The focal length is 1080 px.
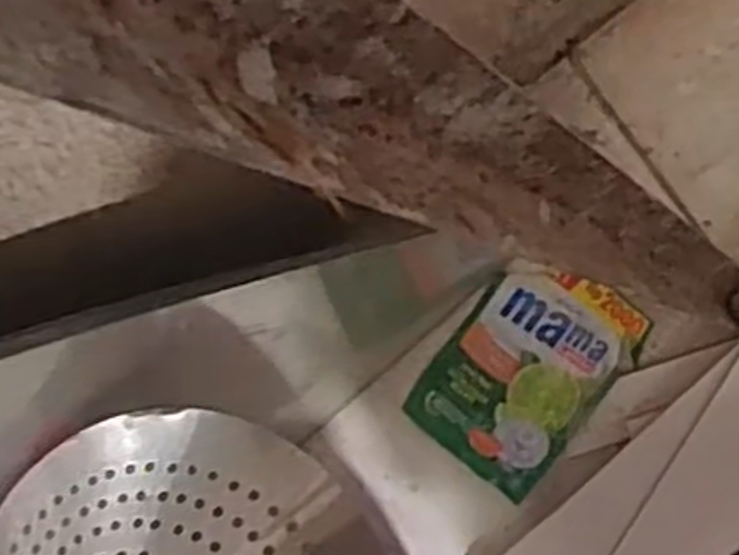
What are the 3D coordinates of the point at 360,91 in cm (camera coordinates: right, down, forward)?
(0.0, -3.2, 19.5)

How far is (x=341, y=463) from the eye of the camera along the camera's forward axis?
0.714 m

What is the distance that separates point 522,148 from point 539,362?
41.5 cm

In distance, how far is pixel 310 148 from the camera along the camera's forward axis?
0.570ft

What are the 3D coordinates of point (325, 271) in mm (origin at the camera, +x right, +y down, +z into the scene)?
(-23, -3, 729)

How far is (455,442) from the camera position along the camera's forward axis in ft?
2.220

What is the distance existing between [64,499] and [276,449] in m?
0.085

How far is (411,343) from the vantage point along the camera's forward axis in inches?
27.40

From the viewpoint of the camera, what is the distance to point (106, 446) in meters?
0.457

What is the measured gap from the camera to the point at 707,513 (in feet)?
2.009

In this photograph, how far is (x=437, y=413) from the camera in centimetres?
68.2

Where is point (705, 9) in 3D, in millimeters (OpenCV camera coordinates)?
(196, -158, 618)

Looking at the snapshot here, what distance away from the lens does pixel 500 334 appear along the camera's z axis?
2.208 feet

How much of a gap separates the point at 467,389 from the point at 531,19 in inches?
8.88

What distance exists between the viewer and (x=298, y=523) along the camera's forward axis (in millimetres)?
429
